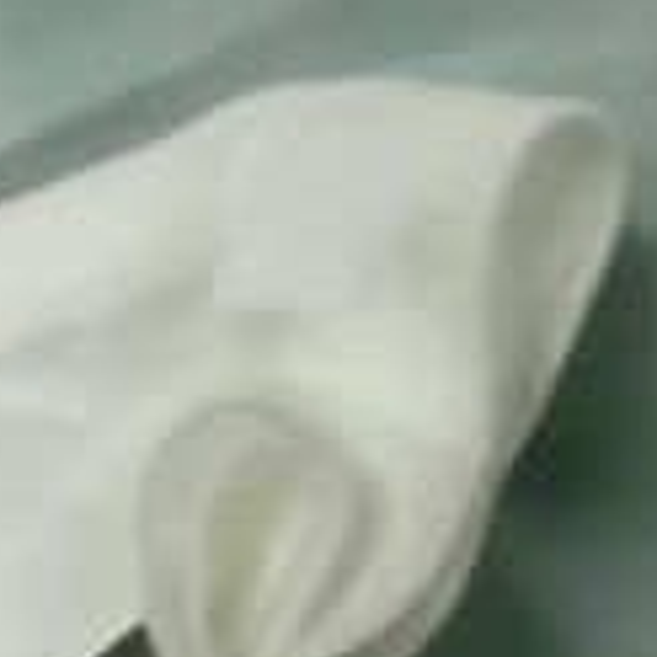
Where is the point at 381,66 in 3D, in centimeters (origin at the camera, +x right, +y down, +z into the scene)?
(0.7, -3.5, 16.6)

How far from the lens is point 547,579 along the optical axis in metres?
0.169

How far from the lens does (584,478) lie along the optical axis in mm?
164

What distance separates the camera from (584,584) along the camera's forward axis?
0.164 m

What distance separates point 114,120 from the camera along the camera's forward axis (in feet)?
0.699

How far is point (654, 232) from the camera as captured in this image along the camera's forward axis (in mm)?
145

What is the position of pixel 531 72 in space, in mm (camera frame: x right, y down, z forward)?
(24, -31, 150)

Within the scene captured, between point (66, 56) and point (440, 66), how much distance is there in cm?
8.5

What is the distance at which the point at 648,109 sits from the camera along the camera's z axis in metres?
0.140

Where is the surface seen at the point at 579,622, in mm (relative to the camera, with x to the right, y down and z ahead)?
(34, 39, 166)

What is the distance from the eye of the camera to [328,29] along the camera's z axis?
0.170 meters

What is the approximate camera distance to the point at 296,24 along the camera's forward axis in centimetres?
17.5

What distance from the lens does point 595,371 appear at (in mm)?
159
